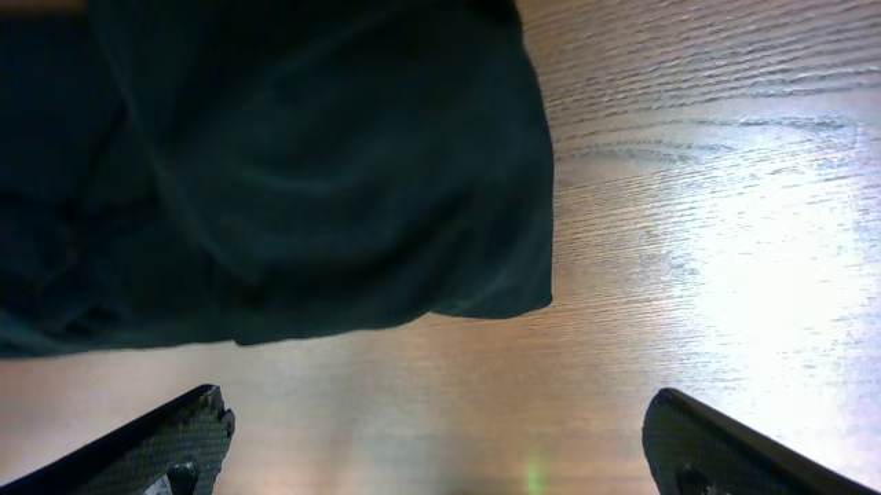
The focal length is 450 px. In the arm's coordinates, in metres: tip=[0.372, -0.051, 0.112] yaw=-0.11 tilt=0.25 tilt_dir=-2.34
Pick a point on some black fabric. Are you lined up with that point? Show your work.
Black fabric: at (304, 164)
Where the gripper would land: (479, 176)
Error right in the picture ≈ -0.074 m
Error up in the picture ≈ 0.000 m
Picture right, in the arm's axes = (cos(yaw), sin(yaw)) = (cos(-0.11), sin(-0.11)) = (0.994, -0.110)
Picture up, in the arm's axes = (-sin(yaw), cos(yaw)) = (0.110, 0.994)
Move = error right × picture right + error up × picture up = -0.074 × (0.994, -0.110) + 0.000 × (0.110, 0.994) = (-0.074, 0.008) m
Target = tip + move = (0.372, -0.051) + (-0.074, 0.008) = (0.298, -0.043) m
Length of the move = √((-0.074)² + 0.008²) = 0.074 m
Lined up (within 0.02 m)? 0.074 ≥ 0.02, so no
